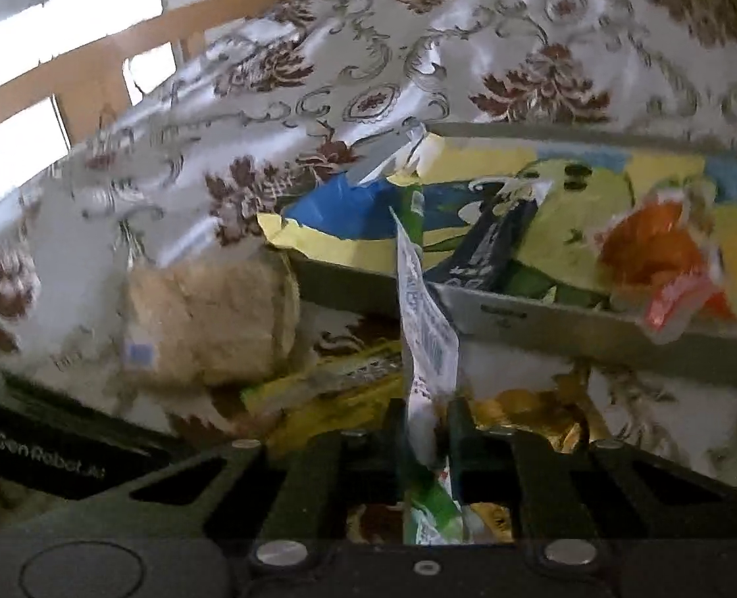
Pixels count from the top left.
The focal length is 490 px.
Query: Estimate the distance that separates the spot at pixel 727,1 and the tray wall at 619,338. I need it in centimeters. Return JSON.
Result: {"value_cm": 87.2}
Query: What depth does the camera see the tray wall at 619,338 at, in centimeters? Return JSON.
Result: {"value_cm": 21.0}
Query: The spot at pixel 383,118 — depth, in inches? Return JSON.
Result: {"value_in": 20.6}
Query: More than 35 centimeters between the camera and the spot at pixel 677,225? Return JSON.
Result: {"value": false}
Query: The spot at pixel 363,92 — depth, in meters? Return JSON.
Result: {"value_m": 0.559}
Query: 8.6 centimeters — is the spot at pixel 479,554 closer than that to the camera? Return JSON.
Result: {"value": true}
